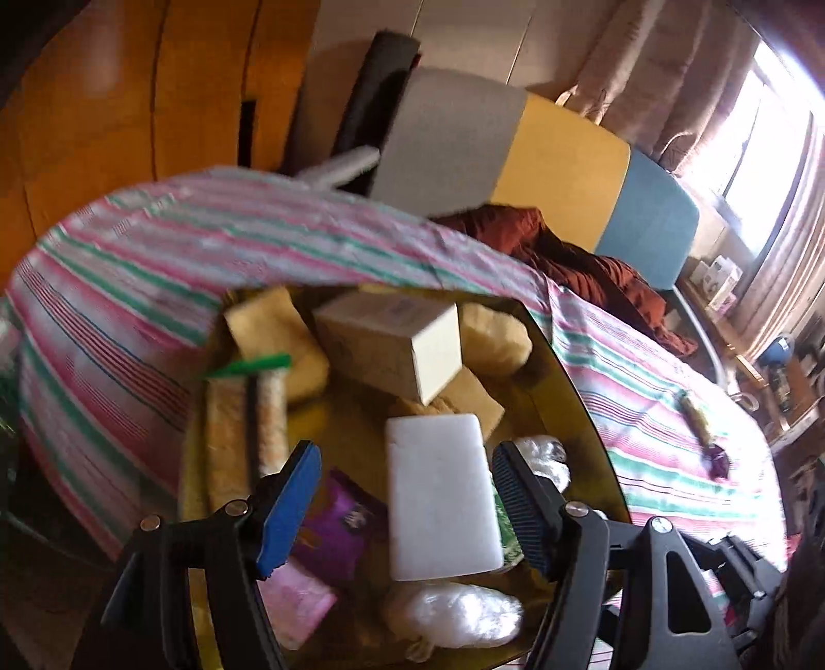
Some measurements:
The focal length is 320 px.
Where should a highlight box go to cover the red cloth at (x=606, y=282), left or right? right
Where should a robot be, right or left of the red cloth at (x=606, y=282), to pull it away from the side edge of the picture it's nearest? left
